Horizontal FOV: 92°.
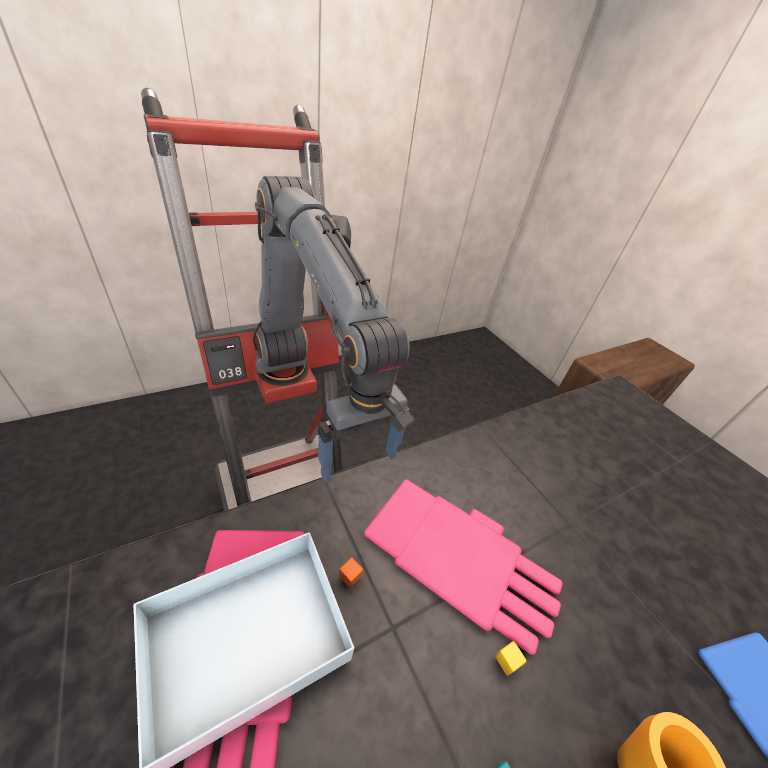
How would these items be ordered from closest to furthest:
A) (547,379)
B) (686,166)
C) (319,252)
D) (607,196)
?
(319,252)
(686,166)
(607,196)
(547,379)

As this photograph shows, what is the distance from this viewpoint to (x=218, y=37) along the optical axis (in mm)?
1465

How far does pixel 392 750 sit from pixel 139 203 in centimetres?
211.1

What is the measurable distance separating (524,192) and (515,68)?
30.17 inches

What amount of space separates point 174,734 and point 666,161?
2.909 meters

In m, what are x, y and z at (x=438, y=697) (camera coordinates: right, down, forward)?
(0.100, 0.575, 0.675)

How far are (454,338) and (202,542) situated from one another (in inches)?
107.50

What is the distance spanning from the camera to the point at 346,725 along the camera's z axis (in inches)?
24.84

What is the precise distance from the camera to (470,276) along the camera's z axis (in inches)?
116.84

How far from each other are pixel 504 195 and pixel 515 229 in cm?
33.6

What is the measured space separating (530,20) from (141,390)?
302.8 cm

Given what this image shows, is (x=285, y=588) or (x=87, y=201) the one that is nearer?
(x=285, y=588)

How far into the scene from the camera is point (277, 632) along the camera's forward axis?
2.281 feet

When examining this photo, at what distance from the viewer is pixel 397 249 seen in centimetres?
248.2

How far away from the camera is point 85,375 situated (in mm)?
2039

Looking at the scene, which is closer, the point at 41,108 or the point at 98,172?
the point at 41,108

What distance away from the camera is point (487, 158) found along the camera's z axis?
2.371m

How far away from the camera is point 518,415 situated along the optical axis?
129.4 centimetres

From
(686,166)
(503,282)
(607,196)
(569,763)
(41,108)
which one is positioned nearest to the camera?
(569,763)

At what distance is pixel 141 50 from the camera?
1392 millimetres

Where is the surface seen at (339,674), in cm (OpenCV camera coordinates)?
(-8.2, 53.8, 68.2)

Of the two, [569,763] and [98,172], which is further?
[98,172]

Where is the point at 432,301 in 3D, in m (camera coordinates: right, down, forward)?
(0.388, -0.659, 2.943)
